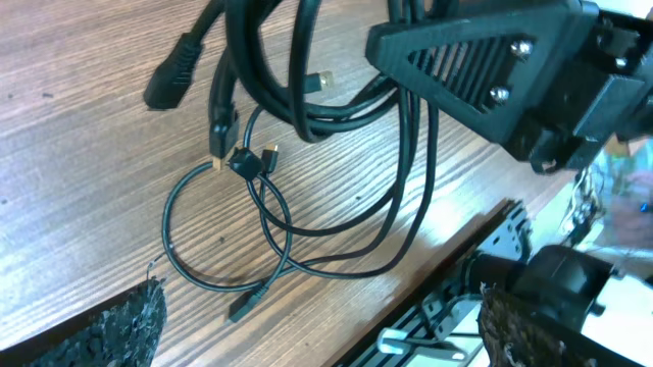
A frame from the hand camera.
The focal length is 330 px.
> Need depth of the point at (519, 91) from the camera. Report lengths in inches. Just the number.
6.0
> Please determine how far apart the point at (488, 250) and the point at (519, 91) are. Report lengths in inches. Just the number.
14.1
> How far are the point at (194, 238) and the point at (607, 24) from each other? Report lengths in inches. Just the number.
12.6
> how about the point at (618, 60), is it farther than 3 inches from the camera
yes
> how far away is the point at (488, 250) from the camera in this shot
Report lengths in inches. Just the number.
18.0
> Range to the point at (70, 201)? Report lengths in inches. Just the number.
10.5
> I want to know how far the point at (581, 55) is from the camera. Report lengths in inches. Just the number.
5.6
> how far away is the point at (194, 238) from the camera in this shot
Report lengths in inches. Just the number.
12.2
